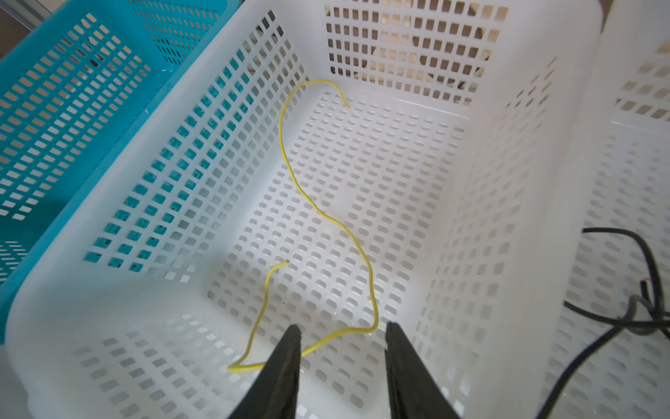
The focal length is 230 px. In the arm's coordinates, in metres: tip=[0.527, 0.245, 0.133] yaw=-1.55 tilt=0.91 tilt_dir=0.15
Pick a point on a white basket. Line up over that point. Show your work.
White basket: pixel (454, 166)
Going straight down, the gripper lands at: (362, 327)
Offset right in the picture ≈ 0.094 m
Offset up in the picture ≈ 0.129 m
Picture right, in the arm's axes = (cos(yaw), sin(yaw)) = (cos(-1.55), sin(-1.55)) = (0.021, -1.000)
Picture up, in the arm's axes = (-sin(yaw), cos(yaw)) = (1.000, 0.021)
Move = offset right × picture right + offset up × picture up = 0.094 × (0.021, -1.000) + 0.129 × (1.000, 0.021) = (0.131, -0.091) m
New position = tip + move = (0.527, 0.245) + (0.131, -0.091) = (0.658, 0.154) m
Length of the move = √(0.131² + (-0.091)²) = 0.160 m
Already lined up (within 0.02 m)? 0.160 ≥ 0.02, so no
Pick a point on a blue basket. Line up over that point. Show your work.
Blue basket: pixel (87, 76)
Going straight down, the gripper lands at: (362, 327)
Offset right in the picture ≈ -0.346 m
Offset up in the picture ≈ 0.279 m
Picture right, in the arm's axes = (cos(yaw), sin(yaw)) = (cos(-1.55), sin(-1.55)) = (0.021, -1.000)
Picture up, in the arm's axes = (-sin(yaw), cos(yaw)) = (1.000, 0.021)
Move = offset right × picture right + offset up × picture up = -0.346 × (0.021, -1.000) + 0.279 × (1.000, 0.021) = (0.272, 0.352) m
New position = tip + move = (0.527, 0.245) + (0.272, 0.352) = (0.799, 0.597) m
Length of the move = √(0.272² + 0.352²) = 0.445 m
Already lined up (within 0.02 m)? 0.445 ≥ 0.02, so no
